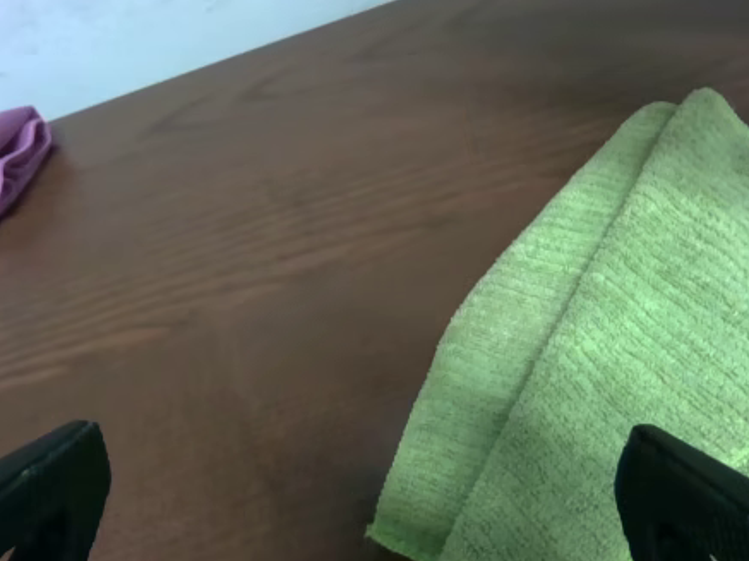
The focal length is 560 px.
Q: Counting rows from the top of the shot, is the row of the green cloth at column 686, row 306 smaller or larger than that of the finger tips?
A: Smaller
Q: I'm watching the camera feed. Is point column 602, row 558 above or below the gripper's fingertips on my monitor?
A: Below
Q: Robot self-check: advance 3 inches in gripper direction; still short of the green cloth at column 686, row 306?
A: Yep
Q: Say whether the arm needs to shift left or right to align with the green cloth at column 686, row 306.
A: Right
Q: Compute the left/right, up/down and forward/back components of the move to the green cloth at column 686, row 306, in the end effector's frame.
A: Right: 6.0 inches; down: 2.4 inches; forward: 5.8 inches
